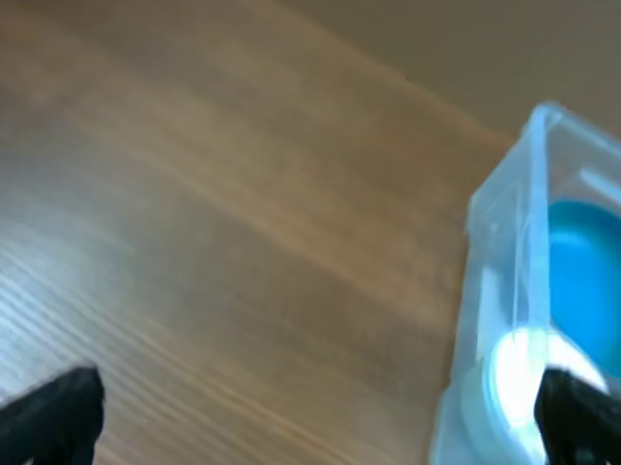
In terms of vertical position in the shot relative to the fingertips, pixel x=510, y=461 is further down.
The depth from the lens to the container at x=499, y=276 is 16 inches.
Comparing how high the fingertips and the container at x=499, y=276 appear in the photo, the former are lower.
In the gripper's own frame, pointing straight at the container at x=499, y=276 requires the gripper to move down.
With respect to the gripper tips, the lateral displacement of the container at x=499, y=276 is 6 inches to the right.
